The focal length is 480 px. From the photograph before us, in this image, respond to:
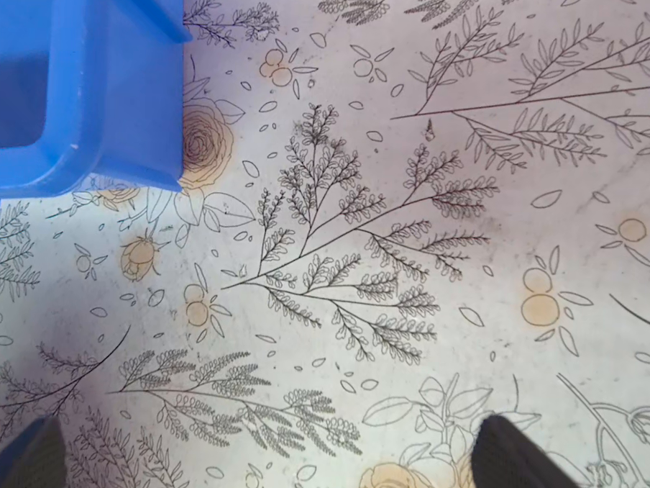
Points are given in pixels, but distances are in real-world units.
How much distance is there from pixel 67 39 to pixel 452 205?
151mm

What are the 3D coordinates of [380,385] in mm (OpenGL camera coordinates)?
(20, -51, -206)

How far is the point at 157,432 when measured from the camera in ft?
0.724

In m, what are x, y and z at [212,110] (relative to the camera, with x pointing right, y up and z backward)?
(-0.054, 0.059, -0.220)

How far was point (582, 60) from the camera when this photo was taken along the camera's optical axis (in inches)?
7.73

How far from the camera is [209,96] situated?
0.722ft

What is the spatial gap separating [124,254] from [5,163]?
10.3 cm

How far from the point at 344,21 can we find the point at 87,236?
0.156 meters

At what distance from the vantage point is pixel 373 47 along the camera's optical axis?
209 millimetres

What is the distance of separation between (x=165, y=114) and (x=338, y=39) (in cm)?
8.3

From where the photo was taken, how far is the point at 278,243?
214mm

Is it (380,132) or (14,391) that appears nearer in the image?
(380,132)

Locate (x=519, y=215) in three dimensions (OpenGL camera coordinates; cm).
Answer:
(7.4, 1.2, -19.9)

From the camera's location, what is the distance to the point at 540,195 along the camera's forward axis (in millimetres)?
198

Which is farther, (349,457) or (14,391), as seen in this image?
(14,391)

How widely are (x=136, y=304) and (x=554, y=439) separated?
17.6 cm

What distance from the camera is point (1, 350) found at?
0.235 m

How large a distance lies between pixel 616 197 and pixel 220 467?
187mm

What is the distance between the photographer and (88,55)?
12.5 centimetres

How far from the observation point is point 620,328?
0.637 feet

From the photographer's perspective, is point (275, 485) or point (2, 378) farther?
point (2, 378)
